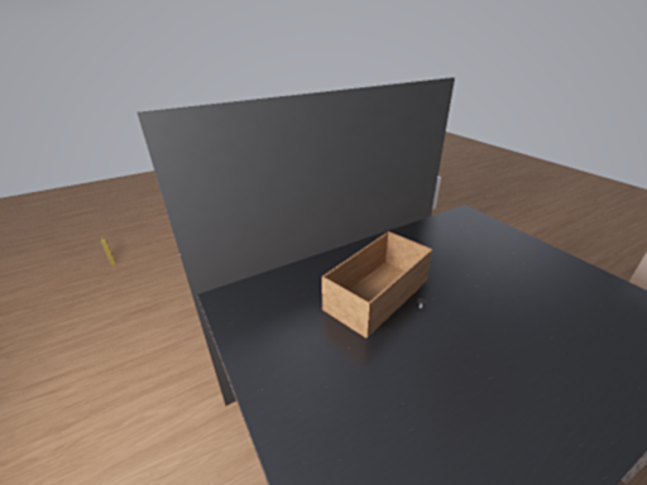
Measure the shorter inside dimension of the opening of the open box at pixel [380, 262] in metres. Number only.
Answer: 0.16
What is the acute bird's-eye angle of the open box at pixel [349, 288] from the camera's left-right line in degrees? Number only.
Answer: 47
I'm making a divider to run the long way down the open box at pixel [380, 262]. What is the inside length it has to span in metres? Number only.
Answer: 0.33
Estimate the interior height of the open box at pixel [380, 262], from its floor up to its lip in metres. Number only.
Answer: 0.13
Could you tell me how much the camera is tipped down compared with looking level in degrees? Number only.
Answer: 33
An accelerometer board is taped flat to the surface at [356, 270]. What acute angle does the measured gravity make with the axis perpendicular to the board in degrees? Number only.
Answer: 90
